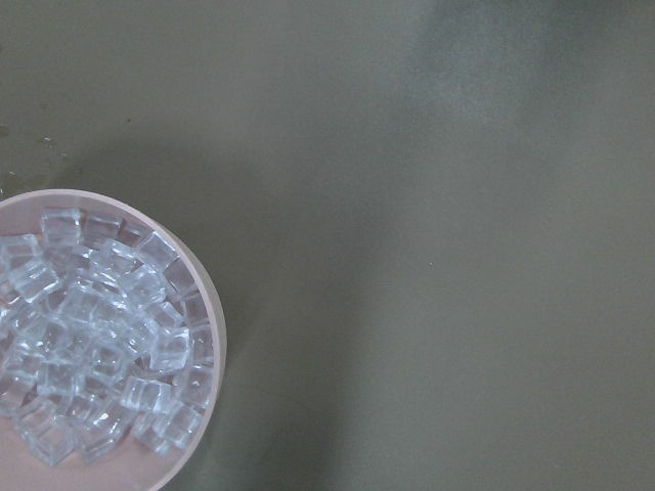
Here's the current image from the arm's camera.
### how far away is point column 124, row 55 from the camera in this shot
The camera sees point column 124, row 55 at a depth of 380 millimeters.

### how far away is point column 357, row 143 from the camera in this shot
The camera sees point column 357, row 143 at a depth of 361 millimeters.

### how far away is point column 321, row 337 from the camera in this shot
The camera sees point column 321, row 337 at a depth of 364 millimeters.

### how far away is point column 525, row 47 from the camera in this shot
The camera sees point column 525, row 47 at a depth of 348 millimeters.

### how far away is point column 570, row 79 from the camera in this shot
The camera sees point column 570, row 79 at a depth of 345 millimeters.

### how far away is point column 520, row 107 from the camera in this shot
The camera sees point column 520, row 107 at a depth of 349 millimeters.

